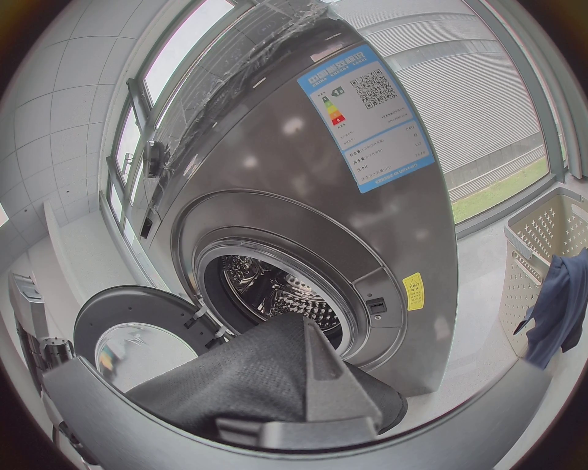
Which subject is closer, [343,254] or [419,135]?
[419,135]

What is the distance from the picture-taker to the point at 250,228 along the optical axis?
0.190m

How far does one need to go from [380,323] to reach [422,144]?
0.685ft

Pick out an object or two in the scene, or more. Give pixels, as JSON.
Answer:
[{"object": "blue garment", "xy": [561, 305]}]

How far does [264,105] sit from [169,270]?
39.9cm

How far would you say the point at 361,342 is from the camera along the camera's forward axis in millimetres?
210

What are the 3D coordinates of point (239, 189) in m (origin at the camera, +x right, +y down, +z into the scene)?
(-0.057, -0.046, 0.156)

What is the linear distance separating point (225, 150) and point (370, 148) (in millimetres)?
131

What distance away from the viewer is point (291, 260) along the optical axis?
0.178 meters

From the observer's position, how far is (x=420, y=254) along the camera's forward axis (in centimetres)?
11.9

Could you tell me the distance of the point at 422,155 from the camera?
9.0cm

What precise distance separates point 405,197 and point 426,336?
0.624 feet

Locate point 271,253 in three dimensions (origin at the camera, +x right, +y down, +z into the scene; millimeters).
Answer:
(-28, 23, 184)

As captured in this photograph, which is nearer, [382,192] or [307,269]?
[382,192]

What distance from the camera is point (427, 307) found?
13.7 centimetres

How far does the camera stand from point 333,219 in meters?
0.138

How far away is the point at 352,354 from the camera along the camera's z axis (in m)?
0.230

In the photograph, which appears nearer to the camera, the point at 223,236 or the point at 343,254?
the point at 343,254
